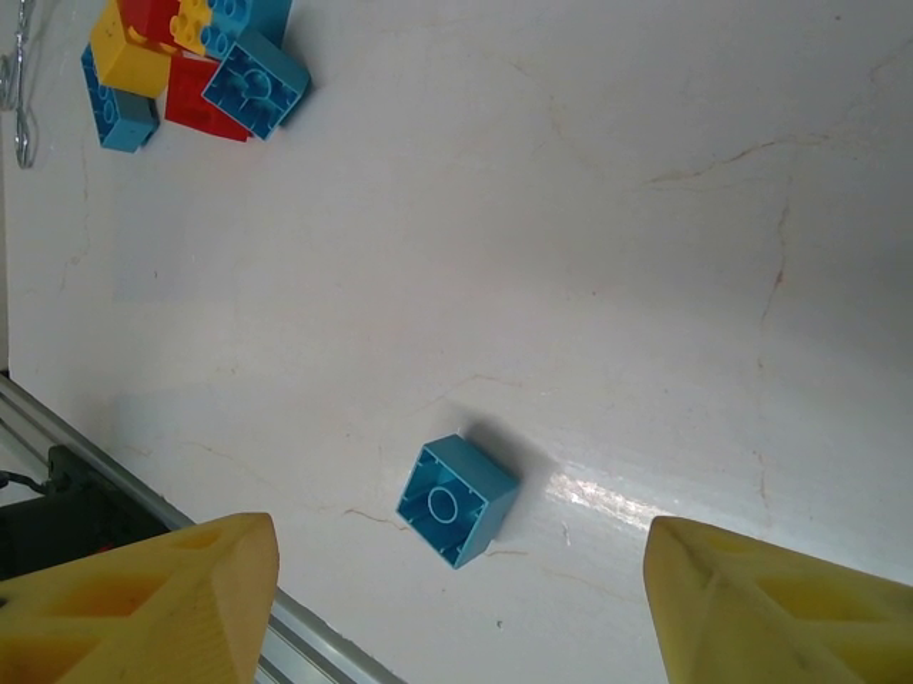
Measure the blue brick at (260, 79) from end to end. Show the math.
True size ≈ 3.7 cm
Opposite edges: (232, 118), (281, 51)
Apparent size = sqrt((281 - 232)^2 + (118 - 51)^2) = 83 px
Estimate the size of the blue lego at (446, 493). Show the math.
True size ≈ 3.6 cm
Opposite edges: (414, 469), (497, 532)
Apparent size = sqrt((497 - 414)^2 + (532 - 469)^2) = 104 px
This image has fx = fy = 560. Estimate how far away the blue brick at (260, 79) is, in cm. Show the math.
Depth = focal length * true size / apparent size = 560 * 3.7 / 83 = 25.0 cm
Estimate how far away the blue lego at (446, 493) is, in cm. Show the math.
Depth = focal length * true size / apparent size = 560 * 3.6 / 104 = 19.4 cm
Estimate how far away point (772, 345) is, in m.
0.147
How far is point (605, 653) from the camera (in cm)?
18.3
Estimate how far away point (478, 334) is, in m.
0.205
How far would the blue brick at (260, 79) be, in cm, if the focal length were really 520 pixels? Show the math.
Depth = focal length * true size / apparent size = 520 * 3.7 / 83 = 23.2 cm
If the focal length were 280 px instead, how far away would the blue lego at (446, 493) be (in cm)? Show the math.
Depth = focal length * true size / apparent size = 280 * 3.6 / 104 = 9.7 cm
